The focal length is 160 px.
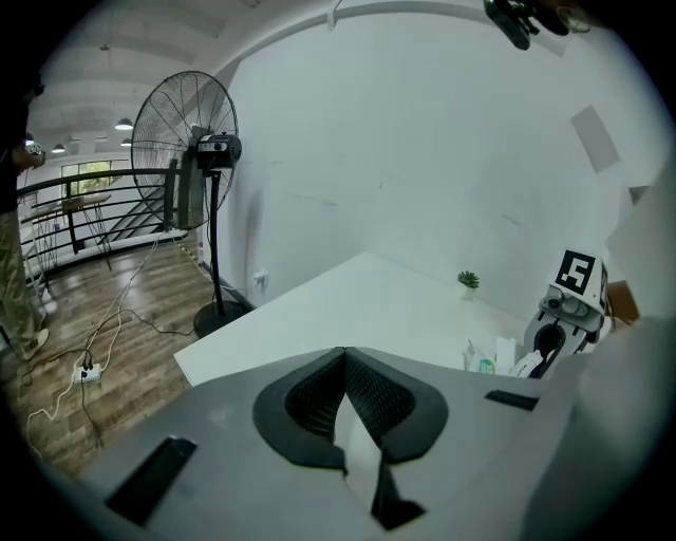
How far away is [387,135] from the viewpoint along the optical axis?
1.533 feet

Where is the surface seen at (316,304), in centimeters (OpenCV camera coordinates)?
(-3.9, 5.3, 24.3)

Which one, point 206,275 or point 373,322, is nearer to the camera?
point 373,322

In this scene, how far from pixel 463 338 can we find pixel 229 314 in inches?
48.75

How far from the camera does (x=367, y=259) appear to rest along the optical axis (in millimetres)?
527

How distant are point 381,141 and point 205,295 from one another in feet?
5.255

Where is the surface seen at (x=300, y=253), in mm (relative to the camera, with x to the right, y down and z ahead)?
(-199, -87, 758)

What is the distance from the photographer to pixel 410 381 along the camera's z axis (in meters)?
0.062

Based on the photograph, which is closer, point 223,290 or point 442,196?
point 442,196

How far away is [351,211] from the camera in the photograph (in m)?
0.602

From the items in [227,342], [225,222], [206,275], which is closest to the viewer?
[227,342]

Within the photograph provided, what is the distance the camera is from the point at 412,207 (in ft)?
1.652

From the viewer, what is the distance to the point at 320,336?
188 mm

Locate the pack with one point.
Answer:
(486, 362)

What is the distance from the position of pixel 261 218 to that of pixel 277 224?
5.45 inches

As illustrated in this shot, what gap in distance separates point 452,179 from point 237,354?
67.4 centimetres

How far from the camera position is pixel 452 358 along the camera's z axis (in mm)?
196

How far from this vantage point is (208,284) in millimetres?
1229
